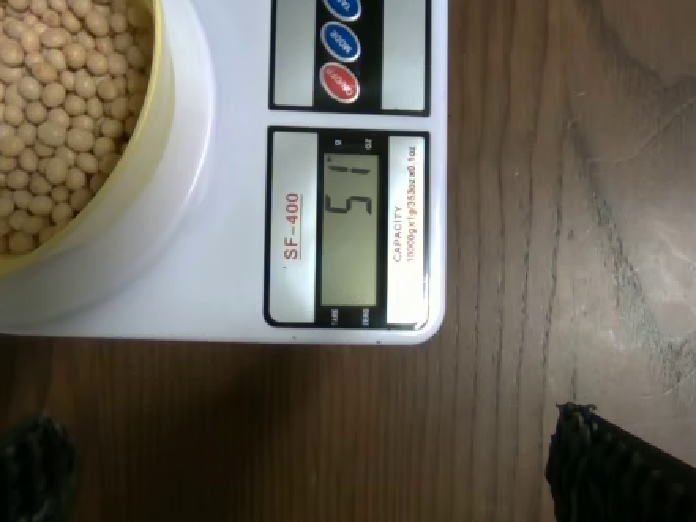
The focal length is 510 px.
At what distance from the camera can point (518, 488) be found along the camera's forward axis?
0.616 ft

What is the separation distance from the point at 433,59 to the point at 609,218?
0.087 m

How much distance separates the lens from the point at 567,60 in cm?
19.8

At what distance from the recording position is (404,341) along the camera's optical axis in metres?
0.176

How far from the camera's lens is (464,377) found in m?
0.190

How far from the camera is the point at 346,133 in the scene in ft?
0.582

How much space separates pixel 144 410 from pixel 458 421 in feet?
0.384

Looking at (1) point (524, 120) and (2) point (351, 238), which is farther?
(1) point (524, 120)

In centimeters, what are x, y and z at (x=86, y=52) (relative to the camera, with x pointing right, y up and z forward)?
(-7.9, 6.3, 14.8)

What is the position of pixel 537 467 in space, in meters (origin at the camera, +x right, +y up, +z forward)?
(0.068, -0.074, 0.188)

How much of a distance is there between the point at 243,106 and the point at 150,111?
66 millimetres

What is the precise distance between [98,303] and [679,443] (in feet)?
0.686

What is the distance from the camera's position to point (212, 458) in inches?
7.39

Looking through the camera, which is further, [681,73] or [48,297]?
[681,73]

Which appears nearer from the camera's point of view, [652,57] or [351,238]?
[351,238]

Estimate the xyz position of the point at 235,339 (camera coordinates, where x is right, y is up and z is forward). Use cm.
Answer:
(-3.8, -2.7, 17.3)

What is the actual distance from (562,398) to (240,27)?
0.574ft

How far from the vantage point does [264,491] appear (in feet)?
0.613

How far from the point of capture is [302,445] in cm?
18.8

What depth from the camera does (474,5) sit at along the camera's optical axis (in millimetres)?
199

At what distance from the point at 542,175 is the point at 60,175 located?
0.163 metres
